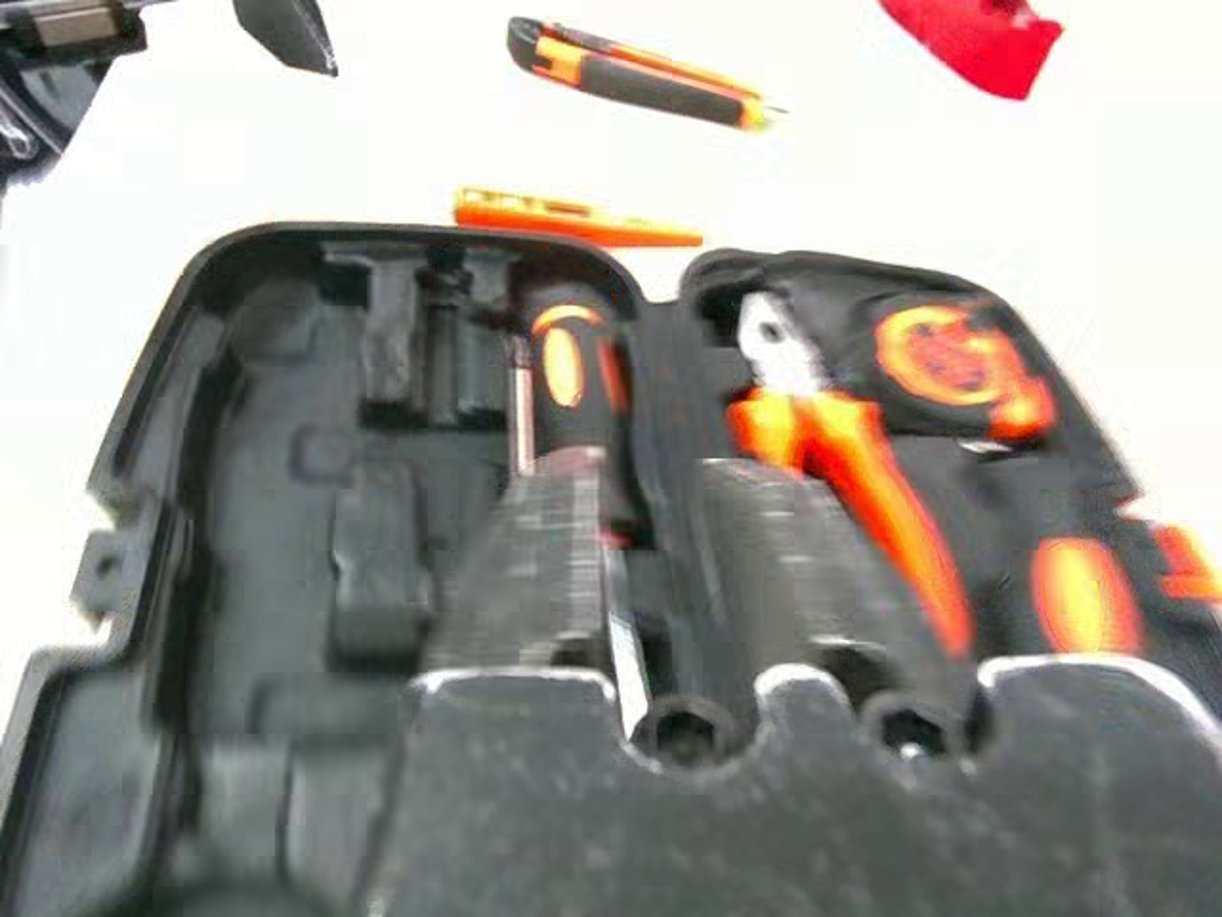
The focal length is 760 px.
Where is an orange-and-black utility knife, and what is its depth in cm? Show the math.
Position in the image: (596, 65)
Edges: (508, 38), (770, 118)
Size in pixels = sqrt((770 - 508)**2 + (118 - 38)**2) = 274 px
Physical size ~ 13.7 cm
Distance = focal length * physical size / size in pixels = 760 * 13.7 / 274 = 38.0 cm
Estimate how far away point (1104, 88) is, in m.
0.503
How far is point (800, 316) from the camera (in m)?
0.249
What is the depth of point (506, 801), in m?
0.051
